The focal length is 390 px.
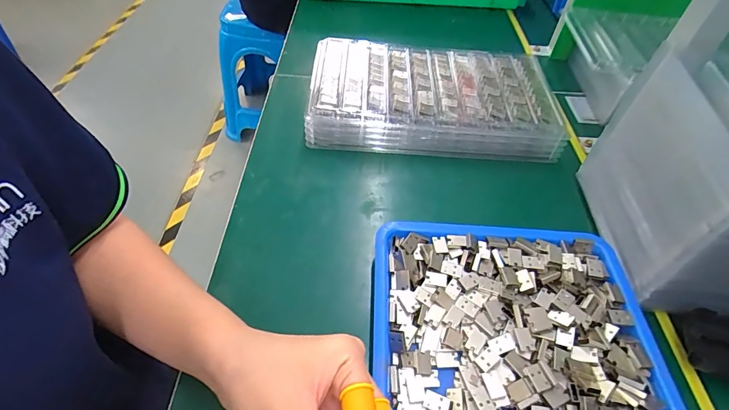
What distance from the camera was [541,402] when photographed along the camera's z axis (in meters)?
0.278

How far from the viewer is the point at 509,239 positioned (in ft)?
1.174

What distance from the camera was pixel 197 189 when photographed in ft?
4.646

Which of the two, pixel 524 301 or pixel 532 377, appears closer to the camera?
pixel 532 377

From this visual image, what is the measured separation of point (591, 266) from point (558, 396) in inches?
4.74

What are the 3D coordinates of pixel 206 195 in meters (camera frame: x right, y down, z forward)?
(-0.575, -0.034, 1.430)

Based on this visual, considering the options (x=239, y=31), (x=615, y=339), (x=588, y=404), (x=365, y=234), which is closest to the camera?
(x=588, y=404)

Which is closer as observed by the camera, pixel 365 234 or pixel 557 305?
pixel 557 305

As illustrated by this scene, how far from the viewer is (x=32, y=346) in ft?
0.659

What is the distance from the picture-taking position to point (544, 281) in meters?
0.332

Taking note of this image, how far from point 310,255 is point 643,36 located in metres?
0.570

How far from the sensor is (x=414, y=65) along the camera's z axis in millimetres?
510

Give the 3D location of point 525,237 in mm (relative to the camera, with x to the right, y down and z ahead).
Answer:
(149, 30, 364)

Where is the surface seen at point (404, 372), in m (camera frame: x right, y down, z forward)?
(0.030, 0.125, 0.294)

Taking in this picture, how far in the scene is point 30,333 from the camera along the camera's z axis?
201 mm

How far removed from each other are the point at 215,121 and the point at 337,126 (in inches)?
54.26

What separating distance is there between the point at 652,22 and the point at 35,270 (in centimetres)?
73.3

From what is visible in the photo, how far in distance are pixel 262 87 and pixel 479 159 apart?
150.2 cm

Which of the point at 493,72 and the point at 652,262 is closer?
the point at 652,262

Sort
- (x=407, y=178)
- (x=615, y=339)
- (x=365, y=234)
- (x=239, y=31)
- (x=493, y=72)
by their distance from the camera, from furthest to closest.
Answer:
(x=239, y=31) > (x=493, y=72) > (x=407, y=178) > (x=365, y=234) > (x=615, y=339)

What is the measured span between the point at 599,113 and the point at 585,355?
0.346 m

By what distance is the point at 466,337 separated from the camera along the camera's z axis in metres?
0.311

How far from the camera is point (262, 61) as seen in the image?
167.3 centimetres
